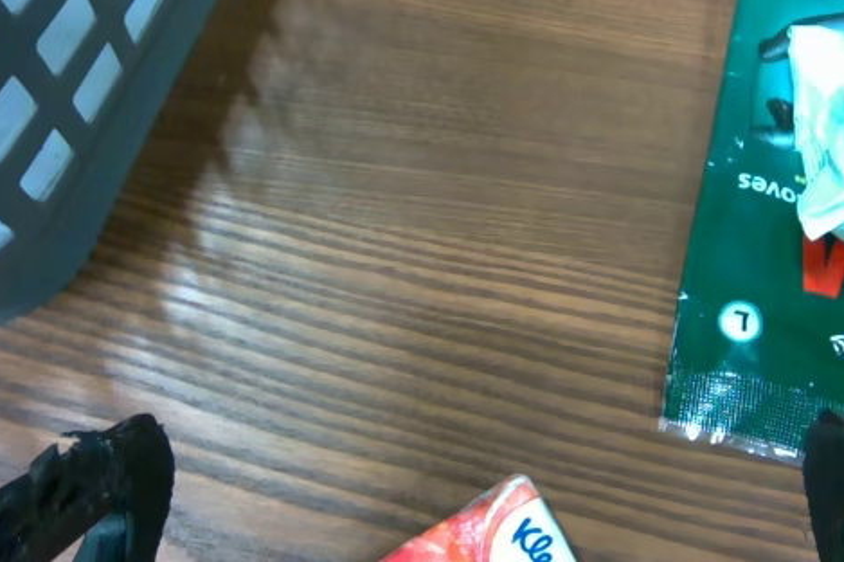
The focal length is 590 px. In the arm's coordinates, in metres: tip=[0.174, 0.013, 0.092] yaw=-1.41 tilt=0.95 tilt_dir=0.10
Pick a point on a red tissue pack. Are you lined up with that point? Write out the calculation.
Red tissue pack: pixel (501, 532)
Where the gripper would land, going straight down: (469, 497)
Offset right in the picture ≈ 0.009 m
Offset up in the picture ≈ -0.011 m
Picture right, in the arm's axes = (cos(yaw), sin(yaw)) = (cos(-1.41), sin(-1.41)) = (0.160, -0.987)
Picture up, in the arm's axes = (-sin(yaw), cos(yaw)) = (0.987, 0.160)
Move = offset right × picture right + offset up × picture up = 0.009 × (0.160, -0.987) + (-0.011) × (0.987, 0.160) = (-0.009, -0.011) m
Target = tip + move = (0.174, 0.013) + (-0.009, -0.011) = (0.165, 0.002) m
Length of the move = √((-0.009)² + (-0.011)²) = 0.014 m
Lined up (within 0.02 m)? 0.014 < 0.02, so yes
